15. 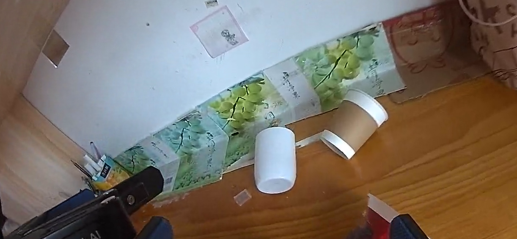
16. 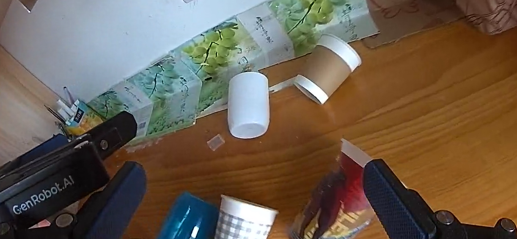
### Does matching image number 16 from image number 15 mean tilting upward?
No

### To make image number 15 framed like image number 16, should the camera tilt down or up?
Down

